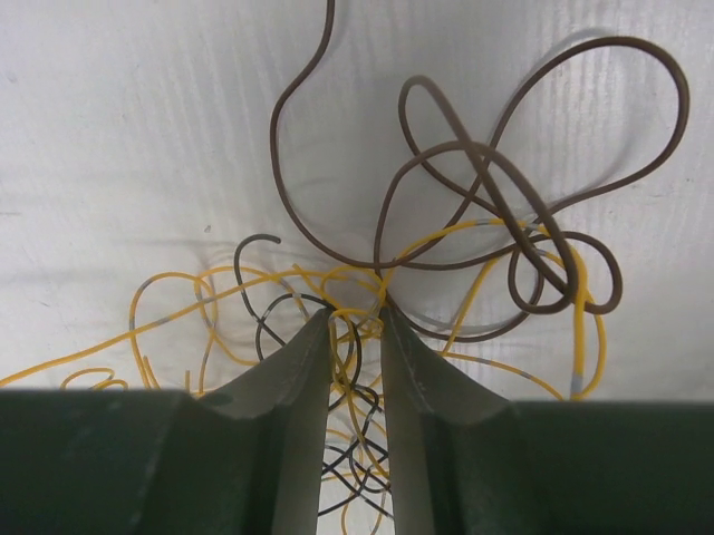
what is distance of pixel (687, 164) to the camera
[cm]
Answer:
Estimated at 11.8 cm.
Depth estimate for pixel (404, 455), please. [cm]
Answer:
About 8.1 cm.
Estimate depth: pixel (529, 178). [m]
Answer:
About 0.126 m.
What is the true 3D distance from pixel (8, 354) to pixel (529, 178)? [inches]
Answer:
Somewhere around 9.8 in.
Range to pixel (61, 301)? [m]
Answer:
Around 0.189 m.
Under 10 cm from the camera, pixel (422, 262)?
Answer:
No
